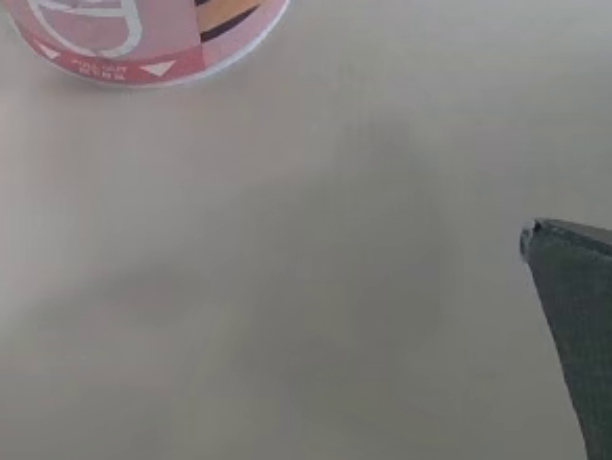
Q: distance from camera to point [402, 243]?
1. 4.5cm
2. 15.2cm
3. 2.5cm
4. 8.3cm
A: 2.
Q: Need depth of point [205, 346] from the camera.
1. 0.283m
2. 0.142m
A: 2.
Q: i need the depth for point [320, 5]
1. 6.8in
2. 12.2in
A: 1.
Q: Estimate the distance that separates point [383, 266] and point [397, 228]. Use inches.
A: 0.3in
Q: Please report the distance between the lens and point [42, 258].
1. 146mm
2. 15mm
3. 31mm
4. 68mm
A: 1.
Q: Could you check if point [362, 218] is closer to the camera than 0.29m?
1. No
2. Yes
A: 2.
